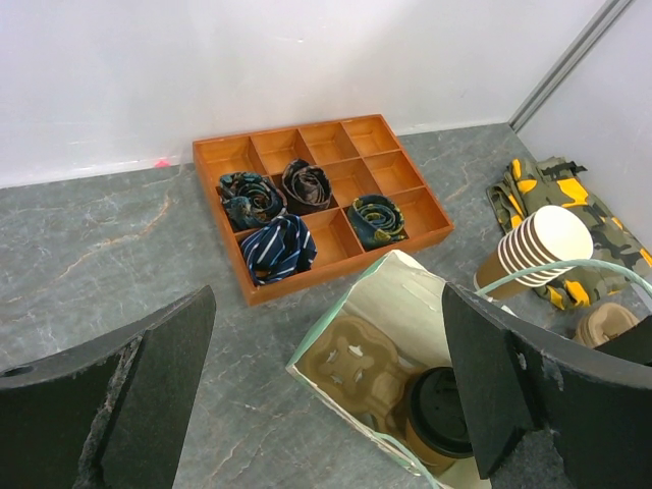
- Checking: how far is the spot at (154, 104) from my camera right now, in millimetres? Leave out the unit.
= 540
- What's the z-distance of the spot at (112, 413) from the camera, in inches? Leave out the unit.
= 3.2
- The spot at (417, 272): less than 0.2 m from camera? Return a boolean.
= false
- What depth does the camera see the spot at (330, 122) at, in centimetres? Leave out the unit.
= 69.7
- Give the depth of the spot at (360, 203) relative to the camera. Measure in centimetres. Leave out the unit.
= 60.1
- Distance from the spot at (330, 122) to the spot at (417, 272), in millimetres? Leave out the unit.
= 460
